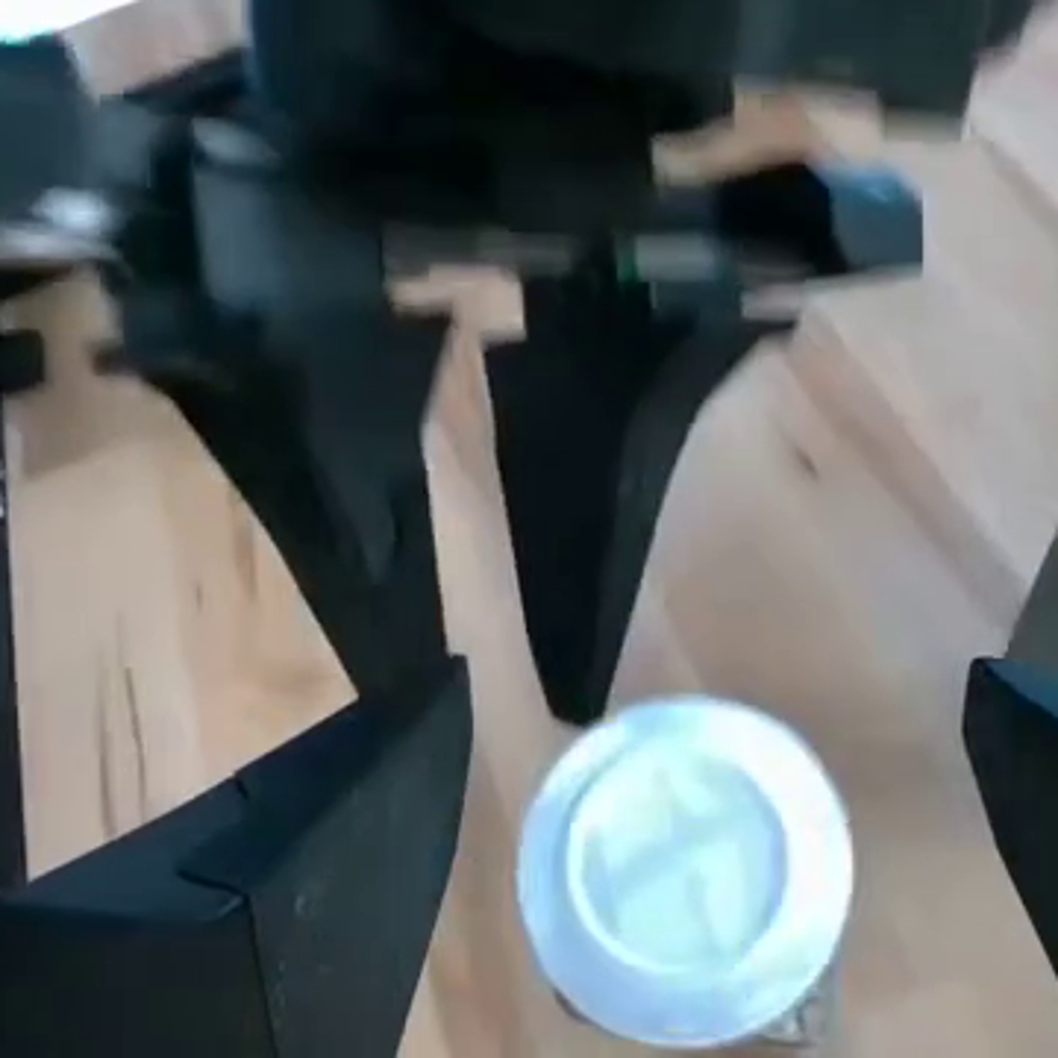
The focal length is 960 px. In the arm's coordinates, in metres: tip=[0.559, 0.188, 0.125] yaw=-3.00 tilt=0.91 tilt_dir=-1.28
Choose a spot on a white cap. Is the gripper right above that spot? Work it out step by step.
White cap: at (686, 841)
Going straight down, the gripper lands at: (744, 761)
Offset right in the picture ≈ -0.008 m
Offset up in the picture ≈ -0.010 m
Picture right, in the arm's axes = (cos(yaw), sin(yaw)) = (cos(-3.00), sin(-3.00)) = (-0.990, -0.141)
Picture up, in the arm's axes = (-sin(yaw), cos(yaw)) = (0.141, -0.990)
Move = offset right · picture right + offset up · picture up = -0.008 · (-0.990, -0.141) + (-0.010) · (0.141, -0.990) = (0.007, 0.011) m
Goal = tip + move = (0.559, 0.188) + (0.007, 0.011) = (0.566, 0.199) m
Distance to move = √(0.007² + 0.011²) = 0.013 m
Lined up (within 0.02 m)? 0.013 < 0.02, so yes
